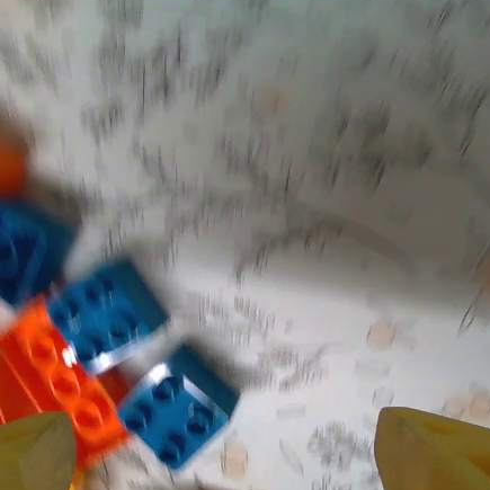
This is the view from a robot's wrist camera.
Question: How far ahead of your fingertips is the blue lego located at <179, 403>, counting only the way the gripper faces?
Answer: Roughly 47 millimeters

Question: How far must the jaws travel forward to reach the level of the blue brick located at <107, 310>?
Answer: Roughly 64 millimeters

Question: Is the blue brick located at <107, 310> on the gripper's right or left side?
Answer: Left

Question: Figure out whether the blue lego located at <179, 403> lies left or right of the hand.
Answer: Left

